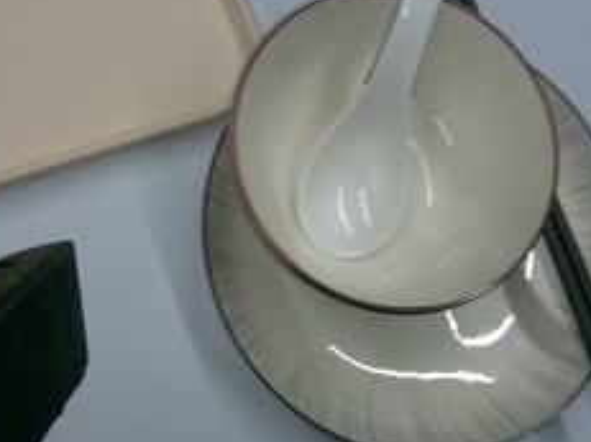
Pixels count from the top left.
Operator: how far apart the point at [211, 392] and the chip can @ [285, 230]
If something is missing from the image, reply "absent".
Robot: absent
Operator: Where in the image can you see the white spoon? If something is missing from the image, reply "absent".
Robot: [364, 162]
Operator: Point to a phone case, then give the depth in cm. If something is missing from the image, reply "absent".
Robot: absent
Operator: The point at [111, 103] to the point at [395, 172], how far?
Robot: 12.6 cm
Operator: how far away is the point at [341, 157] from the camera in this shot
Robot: 22.0 cm
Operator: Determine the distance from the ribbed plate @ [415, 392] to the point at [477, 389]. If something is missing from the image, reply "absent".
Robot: 2.6 cm
